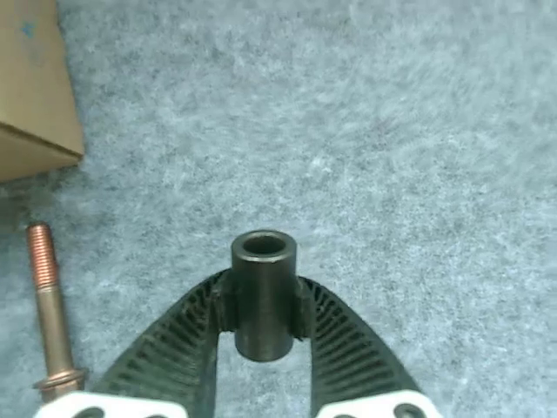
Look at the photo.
The range from the camera to the sleeve located at <262, 317> is 11.1 cm.
The estimated distance from the sleeve located at <262, 317> to the surface at <88, 405> is 5.0 cm.
The distance between the lens and the surface at <519, 156> is 16.7 cm.
Looking through the camera, the surface at <70, 356> is about 16.7 cm away.
Depth comparison of the surface at <88, 405> and the surface at <493, 136>: the farther is the surface at <493, 136>.
The estimated depth of the surface at <294, 375> from the camera is 16.6 cm.
In camera coordinates, the surface at <469, 182> has a depth of 16.7 cm.
Judging by eye, the surface at <276, 125> is 17.4 cm from the camera.
